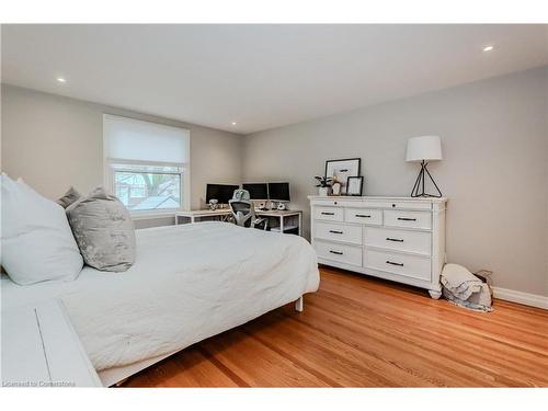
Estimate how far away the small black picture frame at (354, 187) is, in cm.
372.7
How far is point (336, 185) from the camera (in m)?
3.811
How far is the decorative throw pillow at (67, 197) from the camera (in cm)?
179.3
